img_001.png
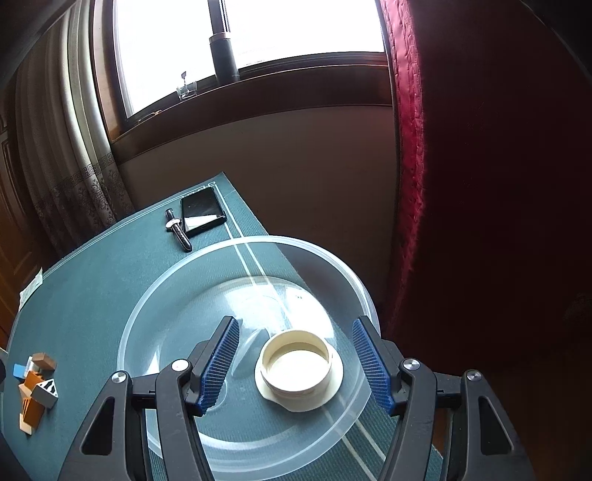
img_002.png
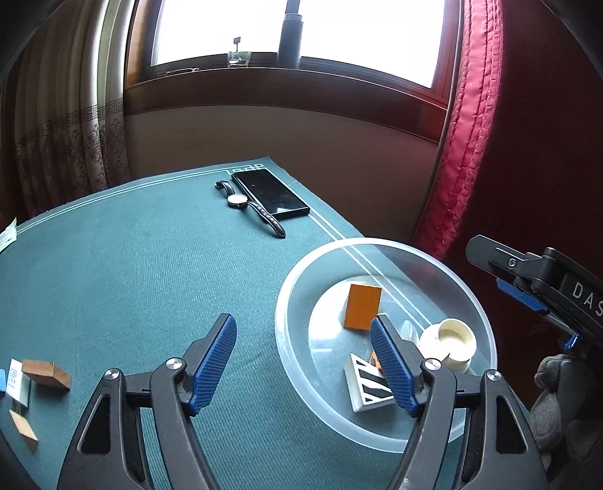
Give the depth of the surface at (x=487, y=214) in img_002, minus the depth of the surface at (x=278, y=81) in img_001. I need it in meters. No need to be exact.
-0.08 meters
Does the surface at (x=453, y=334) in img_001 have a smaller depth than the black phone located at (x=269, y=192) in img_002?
nope
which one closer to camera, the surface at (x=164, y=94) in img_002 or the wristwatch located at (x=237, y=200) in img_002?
the wristwatch located at (x=237, y=200) in img_002
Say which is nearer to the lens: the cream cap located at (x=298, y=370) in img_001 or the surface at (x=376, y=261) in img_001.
the cream cap located at (x=298, y=370) in img_001
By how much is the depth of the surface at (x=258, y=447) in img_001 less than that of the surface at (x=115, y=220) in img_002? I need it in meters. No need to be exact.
0.15 meters
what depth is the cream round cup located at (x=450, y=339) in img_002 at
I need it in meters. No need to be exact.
0.19 meters
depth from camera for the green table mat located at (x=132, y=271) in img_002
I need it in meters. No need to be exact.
0.21 meters
